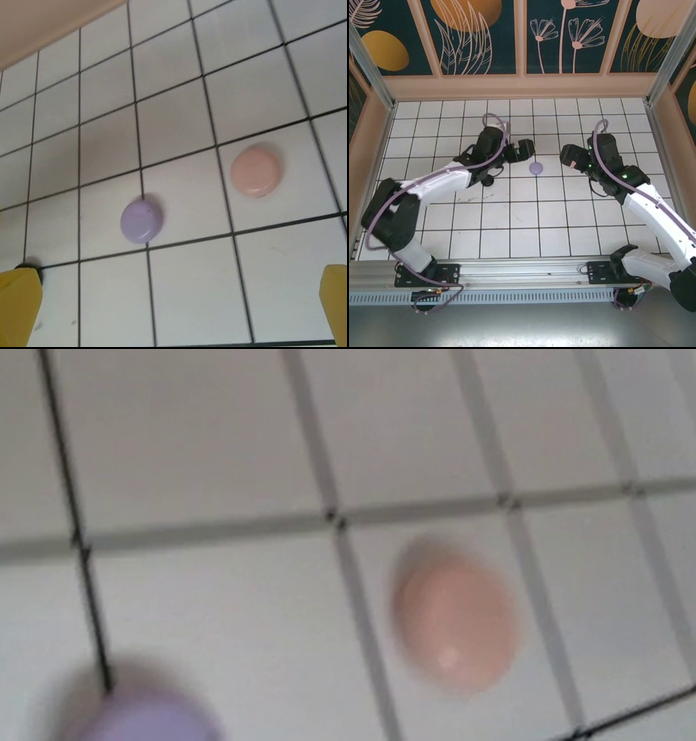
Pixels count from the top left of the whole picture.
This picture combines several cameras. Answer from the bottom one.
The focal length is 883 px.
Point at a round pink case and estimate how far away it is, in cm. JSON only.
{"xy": [454, 613], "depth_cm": 31.4}
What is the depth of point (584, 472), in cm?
42.4
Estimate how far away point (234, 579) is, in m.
0.287
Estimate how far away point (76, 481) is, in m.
0.266
